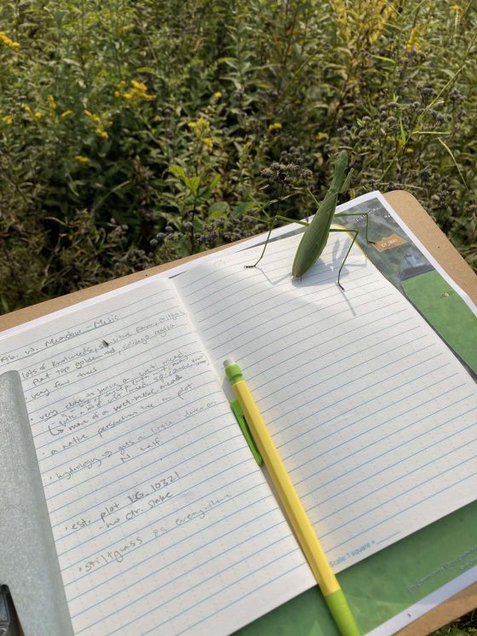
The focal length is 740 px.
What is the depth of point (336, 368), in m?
0.377
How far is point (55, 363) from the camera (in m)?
0.382
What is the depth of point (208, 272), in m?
0.413
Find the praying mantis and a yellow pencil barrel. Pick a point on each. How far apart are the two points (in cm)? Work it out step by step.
Praying mantis: pixel (321, 223), depth: about 41.3 cm
Yellow pencil barrel: pixel (287, 492), depth: about 34.3 cm
Gap across the image: about 13.5 cm
Depth gap = 41.3 - 34.3 = 7.0 cm
Straight-line distance = sqrt(gap across the image^2 + depth gap^2) = sqrt(13.5^2 + 7.0^2) = 15.2 cm
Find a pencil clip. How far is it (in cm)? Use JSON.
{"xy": [245, 430], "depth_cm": 36.2}
